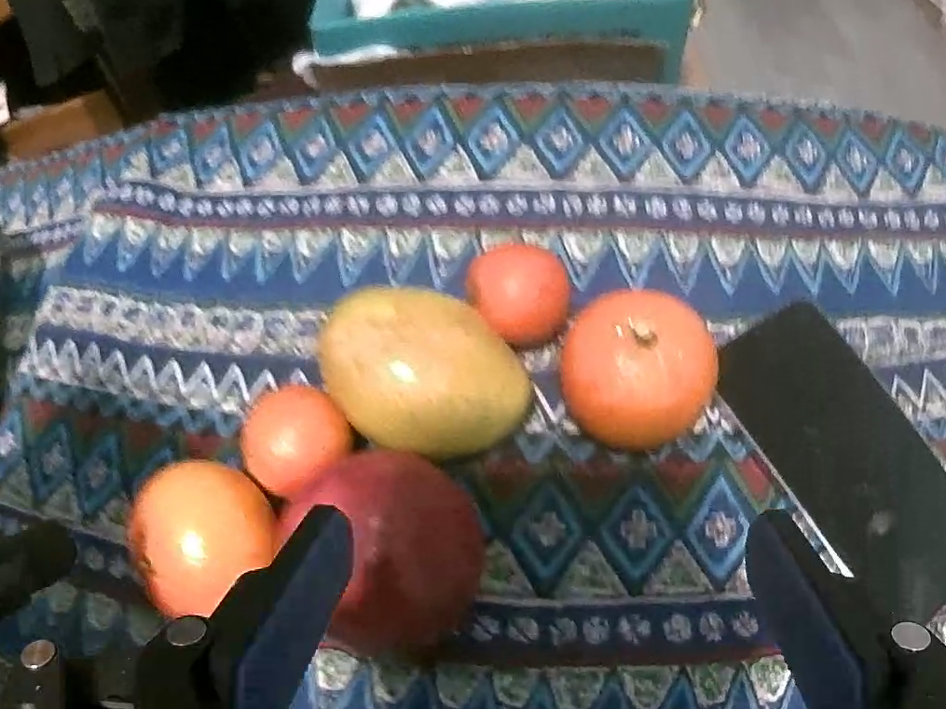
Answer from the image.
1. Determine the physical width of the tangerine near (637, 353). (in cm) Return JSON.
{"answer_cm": 5.9}
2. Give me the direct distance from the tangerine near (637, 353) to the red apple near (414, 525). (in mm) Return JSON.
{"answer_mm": 97}
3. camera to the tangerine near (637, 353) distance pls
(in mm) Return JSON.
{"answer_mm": 205}
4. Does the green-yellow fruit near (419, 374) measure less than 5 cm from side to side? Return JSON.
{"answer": false}
